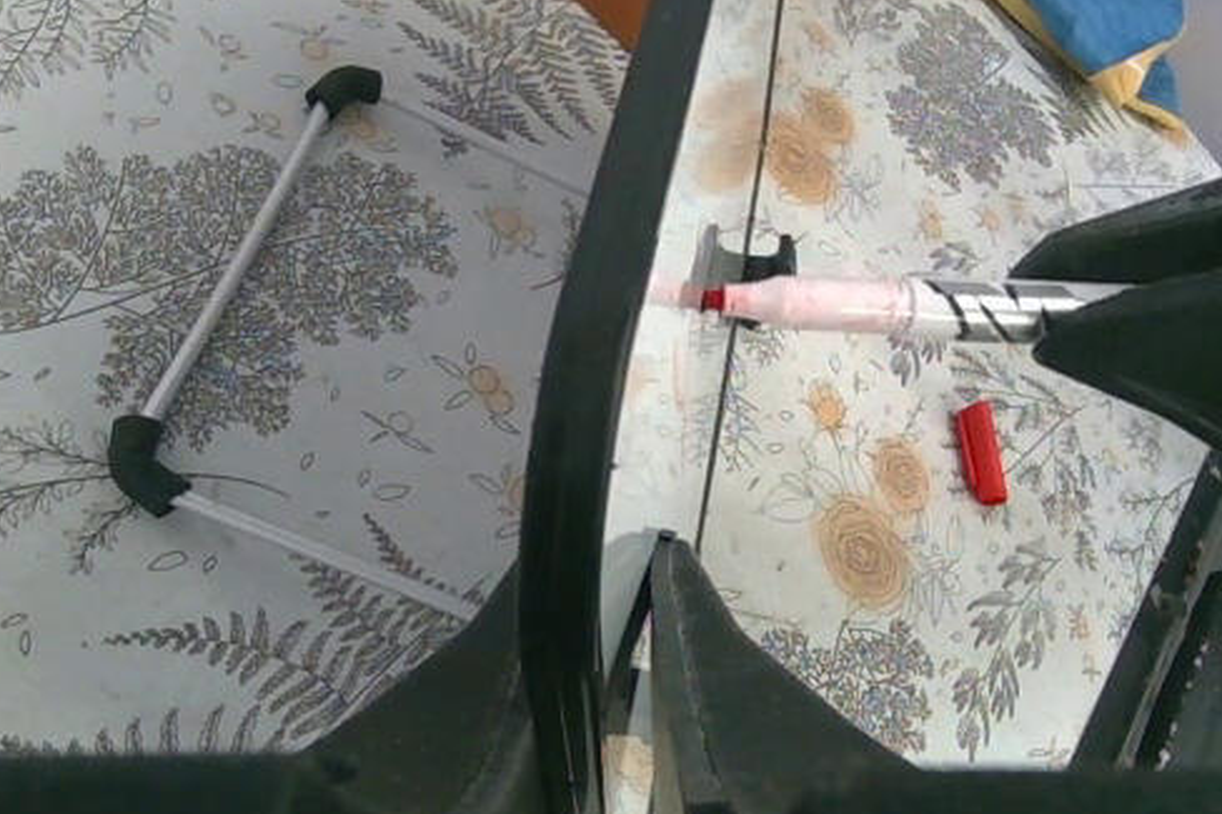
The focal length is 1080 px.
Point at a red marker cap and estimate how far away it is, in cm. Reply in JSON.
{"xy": [970, 422], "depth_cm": 42.1}
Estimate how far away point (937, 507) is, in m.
0.400
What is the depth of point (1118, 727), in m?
0.404
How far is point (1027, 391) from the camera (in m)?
0.463
